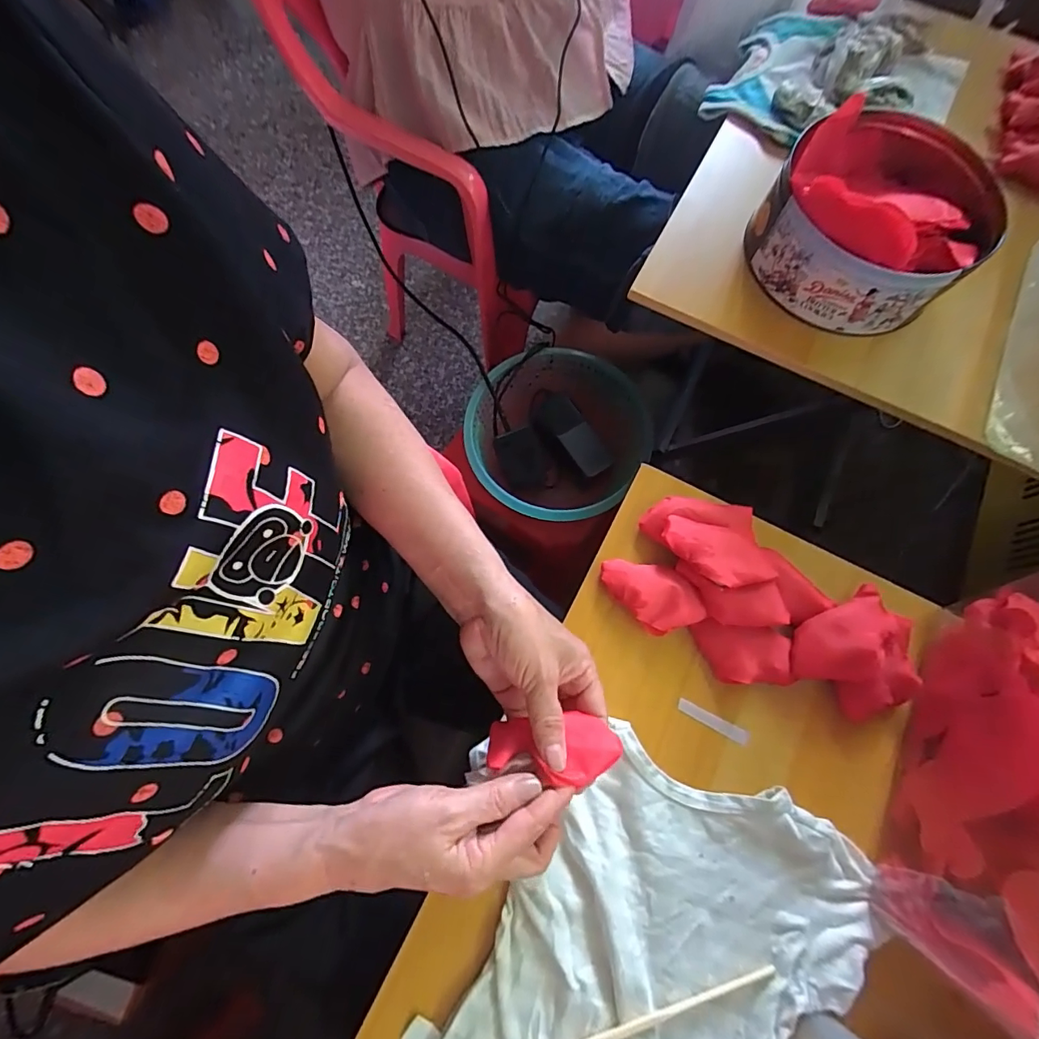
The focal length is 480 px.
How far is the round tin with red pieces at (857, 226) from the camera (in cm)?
43.2
